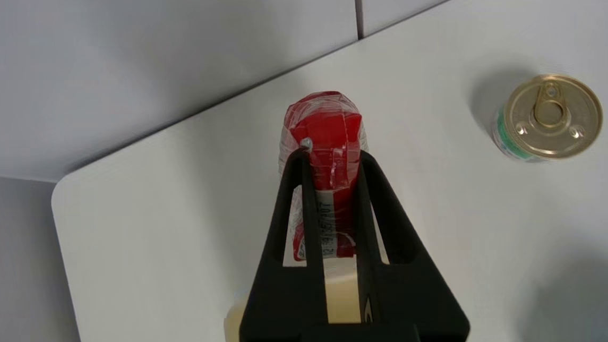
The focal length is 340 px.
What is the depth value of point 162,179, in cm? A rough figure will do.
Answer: 36 centimetres
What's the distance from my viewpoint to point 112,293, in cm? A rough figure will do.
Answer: 35 centimetres
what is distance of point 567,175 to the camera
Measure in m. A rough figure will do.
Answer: 0.28 metres
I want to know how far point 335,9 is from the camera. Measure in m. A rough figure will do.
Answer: 0.28 metres
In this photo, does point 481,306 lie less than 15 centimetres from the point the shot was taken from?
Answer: no
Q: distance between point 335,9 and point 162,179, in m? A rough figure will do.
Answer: 0.23 metres
